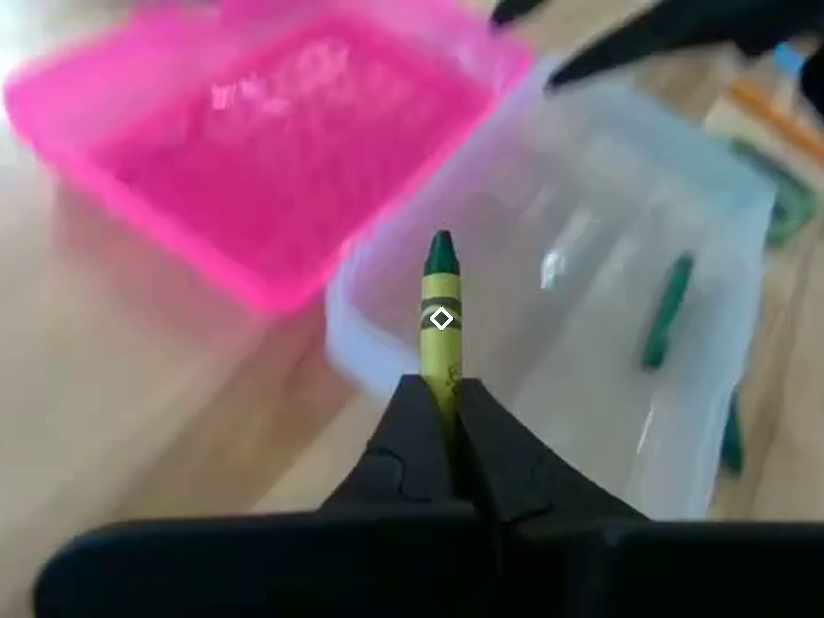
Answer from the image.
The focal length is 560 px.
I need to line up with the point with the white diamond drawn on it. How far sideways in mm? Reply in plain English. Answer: The left/right displacement of the point with the white diamond drawn on it relative to the tool tip is 3 millimetres to the left.
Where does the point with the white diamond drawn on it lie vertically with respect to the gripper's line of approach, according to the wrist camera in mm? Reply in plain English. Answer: For the arm to point straight at the point with the white diamond drawn on it, its up/down shift in the gripper's own frame is 16 millimetres up.
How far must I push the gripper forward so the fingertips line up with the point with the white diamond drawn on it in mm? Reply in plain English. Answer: Only counting the approach direction, the point with the white diamond drawn on it is forward of the fingertip plane by 9 millimetres.
